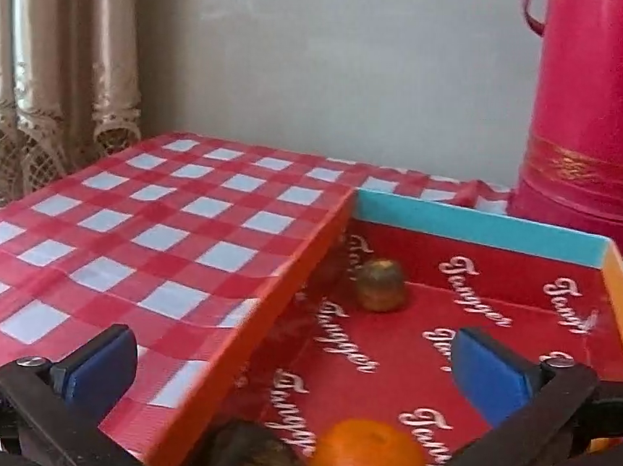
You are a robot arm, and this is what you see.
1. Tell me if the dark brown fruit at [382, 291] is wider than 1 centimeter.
Yes
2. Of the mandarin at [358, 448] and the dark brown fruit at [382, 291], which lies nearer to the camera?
The mandarin is the nearer one.
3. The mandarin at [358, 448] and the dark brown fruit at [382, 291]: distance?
Approximately 13.7 centimeters.
